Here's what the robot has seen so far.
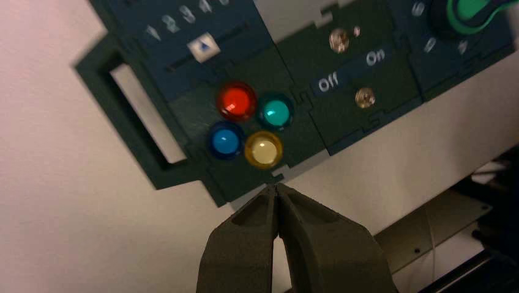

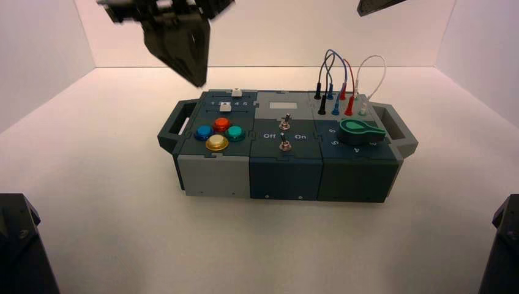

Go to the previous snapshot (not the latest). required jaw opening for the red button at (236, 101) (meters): 0.03
